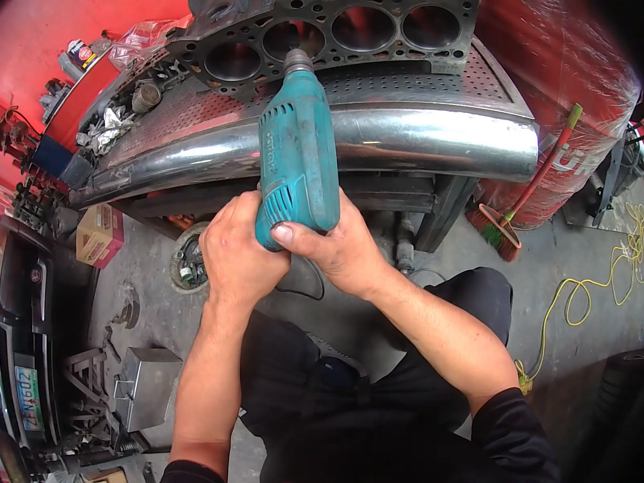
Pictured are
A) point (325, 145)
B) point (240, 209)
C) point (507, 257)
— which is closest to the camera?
point (325, 145)

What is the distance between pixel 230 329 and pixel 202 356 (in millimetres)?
50

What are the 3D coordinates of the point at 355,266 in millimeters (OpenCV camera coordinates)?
(30, 22, 219)

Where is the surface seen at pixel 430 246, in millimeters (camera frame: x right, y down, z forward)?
(351, 13, 750)

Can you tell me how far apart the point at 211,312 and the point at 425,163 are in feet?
0.994

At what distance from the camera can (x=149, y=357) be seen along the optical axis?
2.367 feet

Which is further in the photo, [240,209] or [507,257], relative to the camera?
[507,257]

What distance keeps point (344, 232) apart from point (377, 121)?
143mm

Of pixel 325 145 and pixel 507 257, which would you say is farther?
pixel 507 257

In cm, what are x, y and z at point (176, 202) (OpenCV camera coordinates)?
(-52.5, -14.7, 78.0)

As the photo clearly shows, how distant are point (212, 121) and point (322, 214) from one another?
0.259 m

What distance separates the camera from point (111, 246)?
3.776 feet

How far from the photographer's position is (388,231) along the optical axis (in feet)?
2.864

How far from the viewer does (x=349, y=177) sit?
0.502 m

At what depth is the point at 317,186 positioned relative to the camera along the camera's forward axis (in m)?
0.187

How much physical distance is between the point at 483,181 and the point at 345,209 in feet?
2.301

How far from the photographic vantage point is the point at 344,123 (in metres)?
0.270

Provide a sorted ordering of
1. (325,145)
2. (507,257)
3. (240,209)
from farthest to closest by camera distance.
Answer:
1. (507,257)
2. (240,209)
3. (325,145)

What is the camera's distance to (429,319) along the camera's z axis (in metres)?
0.231

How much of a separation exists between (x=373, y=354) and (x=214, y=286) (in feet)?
2.145

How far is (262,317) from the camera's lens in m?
0.584

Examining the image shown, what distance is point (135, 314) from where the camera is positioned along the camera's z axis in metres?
0.977
